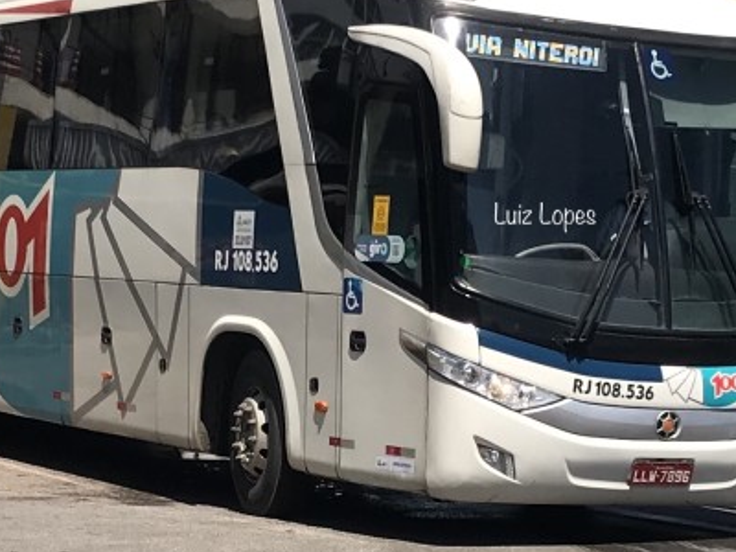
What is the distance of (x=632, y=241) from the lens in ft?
34.1

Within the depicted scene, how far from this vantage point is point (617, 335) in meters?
10.3

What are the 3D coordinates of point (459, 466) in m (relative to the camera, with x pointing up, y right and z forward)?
(-0.99, 0.48, 10.15)

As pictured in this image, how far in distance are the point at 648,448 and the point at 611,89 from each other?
1.95m

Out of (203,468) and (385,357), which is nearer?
(385,357)

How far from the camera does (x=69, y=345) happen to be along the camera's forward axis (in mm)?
13818

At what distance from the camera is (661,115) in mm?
10655

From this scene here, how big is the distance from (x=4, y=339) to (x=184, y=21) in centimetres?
345

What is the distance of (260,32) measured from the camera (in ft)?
38.0

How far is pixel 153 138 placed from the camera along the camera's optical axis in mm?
12673

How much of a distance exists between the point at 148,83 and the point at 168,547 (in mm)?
3945

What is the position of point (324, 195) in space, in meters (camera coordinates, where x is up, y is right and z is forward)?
(0.45, -0.24, 10.90)

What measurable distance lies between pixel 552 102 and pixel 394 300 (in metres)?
1.36

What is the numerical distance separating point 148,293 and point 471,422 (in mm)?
3372

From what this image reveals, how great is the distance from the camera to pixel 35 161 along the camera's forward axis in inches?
562

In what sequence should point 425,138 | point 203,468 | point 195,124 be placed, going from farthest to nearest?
1. point 203,468
2. point 195,124
3. point 425,138

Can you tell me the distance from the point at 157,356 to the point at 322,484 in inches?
66.0

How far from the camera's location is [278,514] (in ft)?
37.1

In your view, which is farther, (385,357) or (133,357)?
(133,357)

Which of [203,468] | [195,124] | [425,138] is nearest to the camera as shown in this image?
[425,138]

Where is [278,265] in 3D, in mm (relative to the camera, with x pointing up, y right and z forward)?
(59, -520, 11313)

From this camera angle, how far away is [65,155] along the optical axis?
45.4 feet
